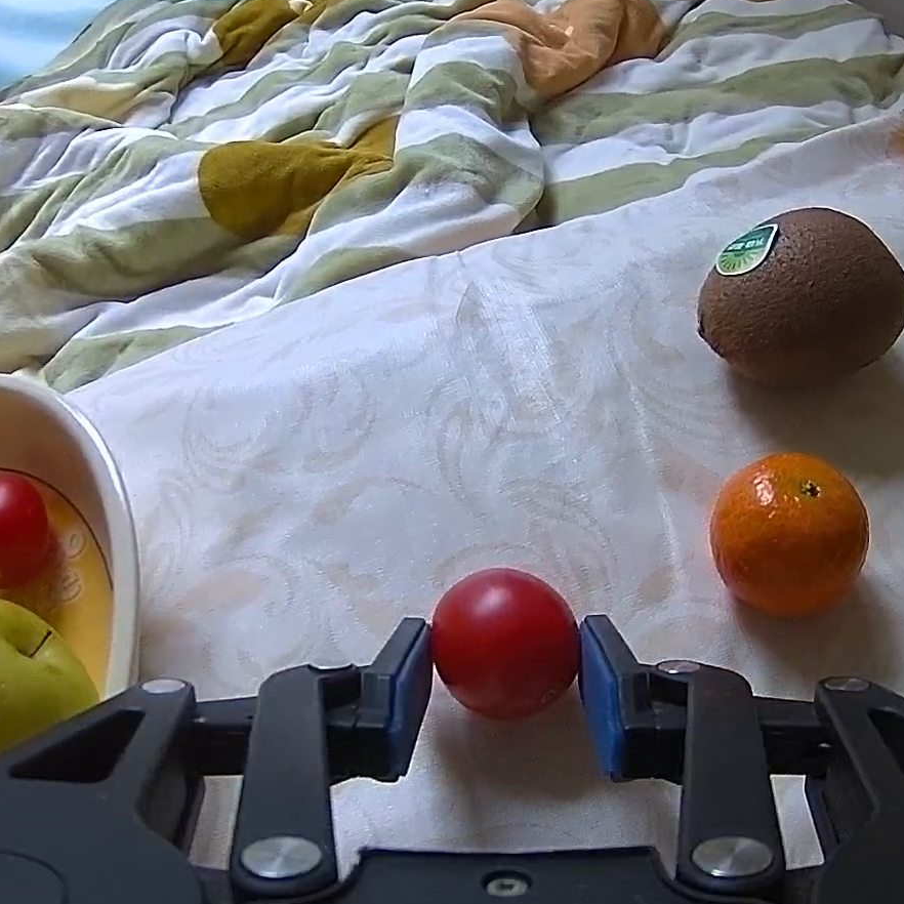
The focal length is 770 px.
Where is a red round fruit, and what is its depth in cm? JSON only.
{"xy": [503, 632], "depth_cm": 14.0}
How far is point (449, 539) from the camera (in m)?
0.19
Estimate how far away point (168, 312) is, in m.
0.54
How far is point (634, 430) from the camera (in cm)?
20.4
